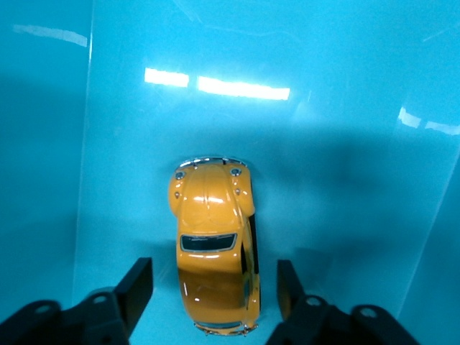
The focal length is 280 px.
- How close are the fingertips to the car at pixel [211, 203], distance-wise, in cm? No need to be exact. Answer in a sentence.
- Measured from the fingertips, the car at pixel [211, 203] is 5 centimetres away.
